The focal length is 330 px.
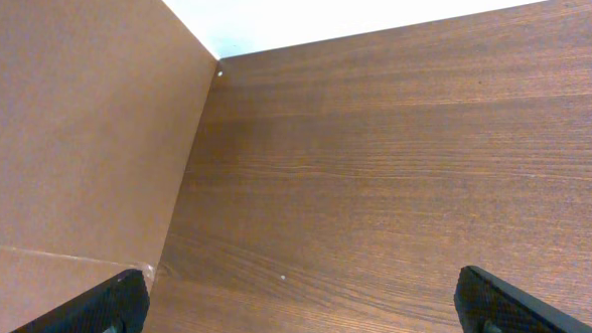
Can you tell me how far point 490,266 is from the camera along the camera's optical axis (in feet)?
1.111

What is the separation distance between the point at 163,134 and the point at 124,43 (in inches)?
5.81

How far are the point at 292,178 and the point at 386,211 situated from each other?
0.488 feet

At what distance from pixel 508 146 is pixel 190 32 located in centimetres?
55.2

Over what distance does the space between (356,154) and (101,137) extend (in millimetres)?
356

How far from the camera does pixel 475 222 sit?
361mm

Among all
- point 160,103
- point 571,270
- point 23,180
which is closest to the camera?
point 571,270

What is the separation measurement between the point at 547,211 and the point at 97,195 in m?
0.551

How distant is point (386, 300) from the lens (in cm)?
37.2

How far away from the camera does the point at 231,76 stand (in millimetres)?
643

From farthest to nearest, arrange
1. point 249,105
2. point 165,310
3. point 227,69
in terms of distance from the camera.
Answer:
point 227,69, point 249,105, point 165,310

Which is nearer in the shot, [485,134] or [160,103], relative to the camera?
[485,134]

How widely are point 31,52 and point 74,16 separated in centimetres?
7.7

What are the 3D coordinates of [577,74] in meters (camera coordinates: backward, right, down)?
(-0.371, 0.329, -0.107)

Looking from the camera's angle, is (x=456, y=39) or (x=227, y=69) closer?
(x=456, y=39)

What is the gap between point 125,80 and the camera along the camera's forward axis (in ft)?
1.608

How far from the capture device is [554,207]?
13.13 inches

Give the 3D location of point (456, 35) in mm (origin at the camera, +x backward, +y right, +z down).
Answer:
(-461, 230, -187)

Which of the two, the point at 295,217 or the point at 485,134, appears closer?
the point at 485,134

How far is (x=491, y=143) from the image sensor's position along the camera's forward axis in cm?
38.6

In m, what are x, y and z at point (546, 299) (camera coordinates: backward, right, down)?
(-0.308, 0.244, 0.130)

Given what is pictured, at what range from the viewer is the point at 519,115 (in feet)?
1.258

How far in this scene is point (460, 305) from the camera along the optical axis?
92 mm
